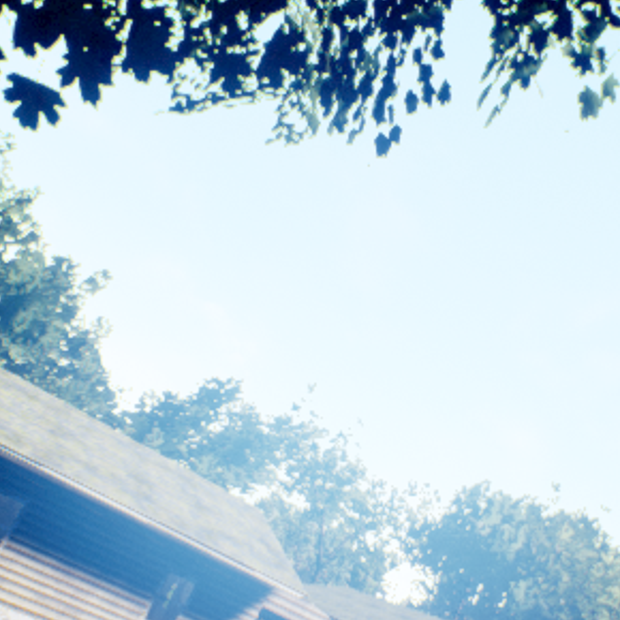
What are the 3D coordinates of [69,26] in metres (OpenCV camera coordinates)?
(-2.85, -3.35, 9.44)

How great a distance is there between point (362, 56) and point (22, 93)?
4.37 meters

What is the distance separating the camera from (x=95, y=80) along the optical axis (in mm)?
9734

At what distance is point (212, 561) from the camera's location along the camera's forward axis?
19427mm

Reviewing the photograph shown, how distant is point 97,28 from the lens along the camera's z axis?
374 inches

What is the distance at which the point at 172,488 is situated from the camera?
21.3m

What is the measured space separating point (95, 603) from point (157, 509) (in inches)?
113

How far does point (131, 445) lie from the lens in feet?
76.4

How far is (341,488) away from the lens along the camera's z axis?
62574 millimetres

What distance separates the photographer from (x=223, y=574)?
63.9ft

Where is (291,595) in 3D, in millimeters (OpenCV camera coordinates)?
(-495, 8892, 20243)

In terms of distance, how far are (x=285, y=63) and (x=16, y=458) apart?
12.6 metres

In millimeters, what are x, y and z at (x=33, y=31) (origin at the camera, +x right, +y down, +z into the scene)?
(-3273, -3275, 9424)

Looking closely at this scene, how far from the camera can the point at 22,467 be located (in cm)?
1788

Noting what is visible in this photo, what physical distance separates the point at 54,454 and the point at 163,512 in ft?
10.3

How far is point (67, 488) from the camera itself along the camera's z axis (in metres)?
18.2
